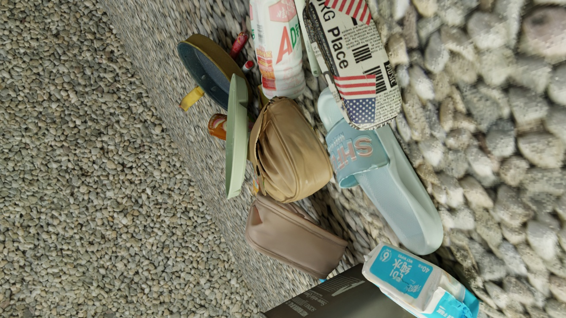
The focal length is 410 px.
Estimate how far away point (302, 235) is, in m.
0.79
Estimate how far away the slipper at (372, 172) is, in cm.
51.9
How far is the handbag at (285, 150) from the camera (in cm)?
63.6
